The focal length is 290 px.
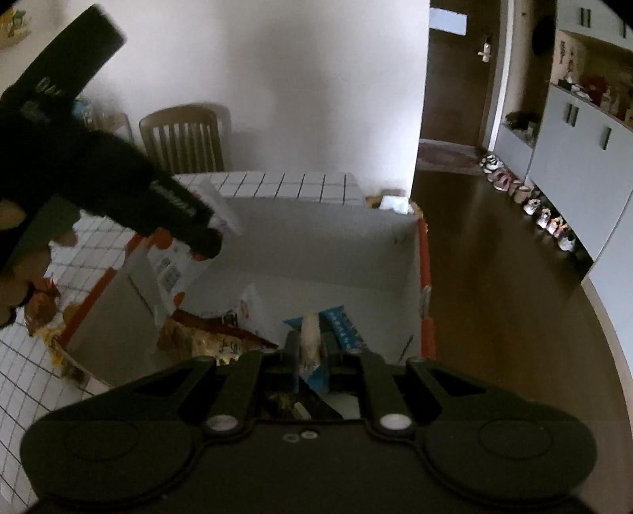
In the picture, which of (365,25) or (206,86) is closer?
(365,25)

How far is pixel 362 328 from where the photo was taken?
301 millimetres

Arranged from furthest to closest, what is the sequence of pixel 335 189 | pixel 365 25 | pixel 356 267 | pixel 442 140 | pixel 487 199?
pixel 442 140, pixel 487 199, pixel 365 25, pixel 335 189, pixel 356 267

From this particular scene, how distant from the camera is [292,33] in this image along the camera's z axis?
803 millimetres

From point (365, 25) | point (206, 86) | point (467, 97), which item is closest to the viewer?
point (365, 25)

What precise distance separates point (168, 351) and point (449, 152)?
2.772 metres

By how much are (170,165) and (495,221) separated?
77.02 inches

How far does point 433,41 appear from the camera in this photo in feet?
5.900

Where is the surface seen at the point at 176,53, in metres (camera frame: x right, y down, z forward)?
(-0.536, -0.861, 0.849)

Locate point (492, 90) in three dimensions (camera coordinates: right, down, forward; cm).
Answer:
(167.7, -165.1, 194.9)

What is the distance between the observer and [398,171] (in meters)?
1.189

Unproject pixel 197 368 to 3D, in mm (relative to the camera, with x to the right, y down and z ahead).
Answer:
(-34, 30, 81)

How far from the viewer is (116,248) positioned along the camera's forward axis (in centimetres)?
41.9

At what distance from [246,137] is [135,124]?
1.856 feet

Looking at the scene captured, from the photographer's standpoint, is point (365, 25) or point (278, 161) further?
point (278, 161)

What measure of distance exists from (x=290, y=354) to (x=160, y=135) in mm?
1355

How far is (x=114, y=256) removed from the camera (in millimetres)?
404

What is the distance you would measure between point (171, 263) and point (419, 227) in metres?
0.215

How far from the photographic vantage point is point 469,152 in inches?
93.94

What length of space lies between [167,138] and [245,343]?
1.234 metres

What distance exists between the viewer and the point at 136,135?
1.115 metres

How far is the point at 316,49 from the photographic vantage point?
846 millimetres

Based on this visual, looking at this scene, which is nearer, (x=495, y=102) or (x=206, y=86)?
(x=206, y=86)
